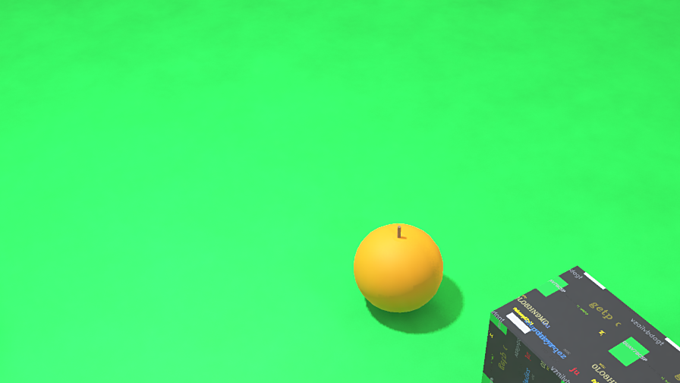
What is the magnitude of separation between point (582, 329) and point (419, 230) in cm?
22.2

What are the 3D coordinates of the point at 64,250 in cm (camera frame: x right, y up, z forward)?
(-22.9, -4.9, 66.8)

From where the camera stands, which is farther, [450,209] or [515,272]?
[450,209]

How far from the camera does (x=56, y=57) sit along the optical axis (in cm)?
92.1

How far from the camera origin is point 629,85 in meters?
0.839

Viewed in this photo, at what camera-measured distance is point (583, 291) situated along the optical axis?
1.305 ft

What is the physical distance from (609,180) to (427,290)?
243 mm

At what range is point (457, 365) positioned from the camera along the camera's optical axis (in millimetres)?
564

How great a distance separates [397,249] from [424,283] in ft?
0.101

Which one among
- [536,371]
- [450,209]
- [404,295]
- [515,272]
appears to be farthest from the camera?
[450,209]

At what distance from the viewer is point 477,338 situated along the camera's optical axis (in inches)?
22.93

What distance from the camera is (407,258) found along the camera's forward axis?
567 mm

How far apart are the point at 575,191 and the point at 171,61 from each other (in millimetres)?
469

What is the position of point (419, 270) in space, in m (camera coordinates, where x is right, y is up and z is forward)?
(0.056, -0.056, 0.567)

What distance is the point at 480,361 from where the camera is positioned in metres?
0.566

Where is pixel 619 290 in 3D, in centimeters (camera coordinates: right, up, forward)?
(21.4, -7.6, 61.5)

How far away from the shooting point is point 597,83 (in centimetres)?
84.3

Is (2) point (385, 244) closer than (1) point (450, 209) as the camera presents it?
Yes

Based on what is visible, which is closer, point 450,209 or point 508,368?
point 508,368

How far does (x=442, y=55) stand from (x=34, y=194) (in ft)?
1.493

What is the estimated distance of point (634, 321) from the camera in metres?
0.382

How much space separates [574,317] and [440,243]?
0.278 meters

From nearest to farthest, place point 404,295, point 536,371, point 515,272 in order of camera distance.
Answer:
1. point 536,371
2. point 404,295
3. point 515,272
